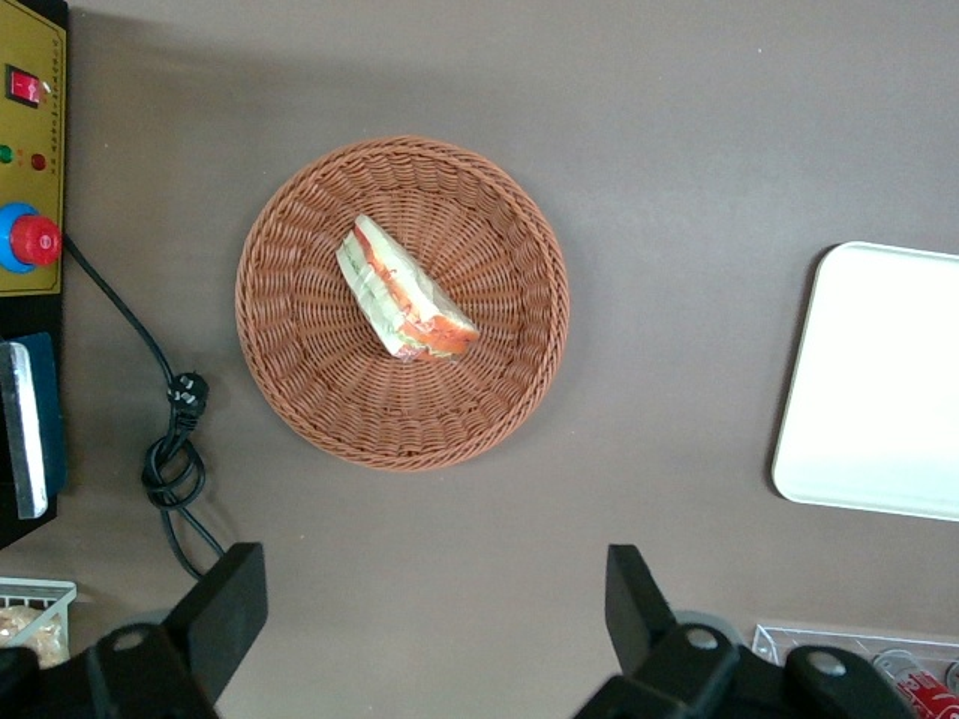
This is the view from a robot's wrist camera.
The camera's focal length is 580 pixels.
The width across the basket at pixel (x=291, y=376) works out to 29.2 cm.
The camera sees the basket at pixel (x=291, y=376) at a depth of 53.8 cm.
